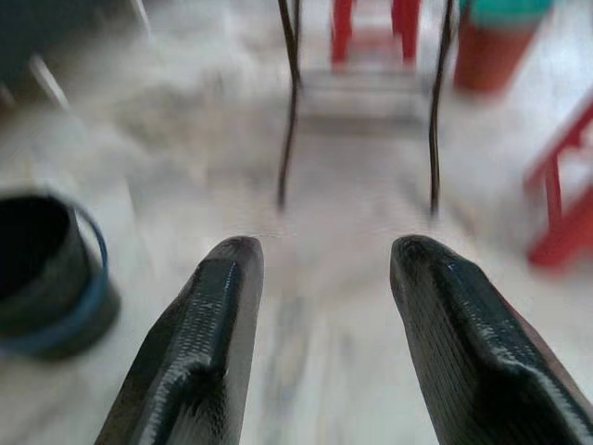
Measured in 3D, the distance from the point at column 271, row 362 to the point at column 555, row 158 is 83.0 cm.
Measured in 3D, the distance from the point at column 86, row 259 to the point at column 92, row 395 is 30.9 cm.
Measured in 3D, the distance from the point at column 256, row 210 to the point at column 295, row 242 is 15.1 cm.
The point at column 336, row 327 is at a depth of 80.5 cm.
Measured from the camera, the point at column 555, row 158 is 91.3 cm away.
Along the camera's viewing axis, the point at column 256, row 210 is 100.8 cm out.
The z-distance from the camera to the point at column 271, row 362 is 76.9 cm.
